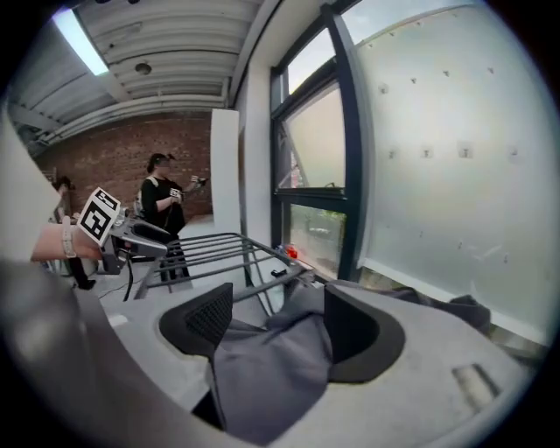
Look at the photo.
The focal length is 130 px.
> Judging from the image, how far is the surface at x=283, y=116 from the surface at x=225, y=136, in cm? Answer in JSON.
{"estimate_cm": 57.8}
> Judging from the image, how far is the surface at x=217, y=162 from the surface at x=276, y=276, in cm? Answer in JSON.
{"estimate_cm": 113.1}
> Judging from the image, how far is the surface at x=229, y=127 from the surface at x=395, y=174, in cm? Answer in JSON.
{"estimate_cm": 131.7}
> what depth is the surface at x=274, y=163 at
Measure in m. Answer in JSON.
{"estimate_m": 1.256}
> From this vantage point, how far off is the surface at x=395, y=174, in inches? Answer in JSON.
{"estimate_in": 16.4}
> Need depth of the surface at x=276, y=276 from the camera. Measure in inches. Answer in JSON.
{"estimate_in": 41.6}
